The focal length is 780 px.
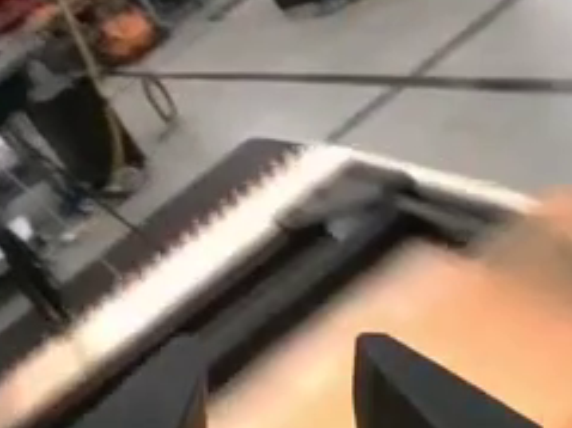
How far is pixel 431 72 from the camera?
9.575ft

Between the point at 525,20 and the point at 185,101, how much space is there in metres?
2.087

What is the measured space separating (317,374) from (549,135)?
1.982 metres

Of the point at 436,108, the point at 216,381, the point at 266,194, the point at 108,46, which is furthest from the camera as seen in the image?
the point at 108,46

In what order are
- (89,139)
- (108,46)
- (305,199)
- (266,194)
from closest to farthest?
1. (305,199)
2. (266,194)
3. (89,139)
4. (108,46)

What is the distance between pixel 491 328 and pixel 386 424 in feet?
0.596

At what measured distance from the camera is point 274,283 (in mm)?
407

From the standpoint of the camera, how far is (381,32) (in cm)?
361.3

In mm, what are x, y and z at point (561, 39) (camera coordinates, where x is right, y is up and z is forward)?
(876, 560, 2604)

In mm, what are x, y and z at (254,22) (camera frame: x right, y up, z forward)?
(-216, 1251, 5124)

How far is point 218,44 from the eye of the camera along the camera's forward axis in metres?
5.169

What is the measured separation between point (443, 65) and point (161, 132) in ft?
5.578

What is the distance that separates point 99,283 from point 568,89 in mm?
1711

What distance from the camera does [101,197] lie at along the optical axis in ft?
11.860

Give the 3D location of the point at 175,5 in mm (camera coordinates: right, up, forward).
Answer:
(-779, 1451, 5406)

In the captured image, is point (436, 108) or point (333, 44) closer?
point (436, 108)

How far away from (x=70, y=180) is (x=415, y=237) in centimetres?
335.2

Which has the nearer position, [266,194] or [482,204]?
[482,204]

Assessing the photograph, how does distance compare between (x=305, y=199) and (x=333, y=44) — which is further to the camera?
(x=333, y=44)

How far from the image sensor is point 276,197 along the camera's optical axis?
1.706 ft

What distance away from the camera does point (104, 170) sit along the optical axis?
3509mm

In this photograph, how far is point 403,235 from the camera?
1.289ft

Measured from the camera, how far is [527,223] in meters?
0.261
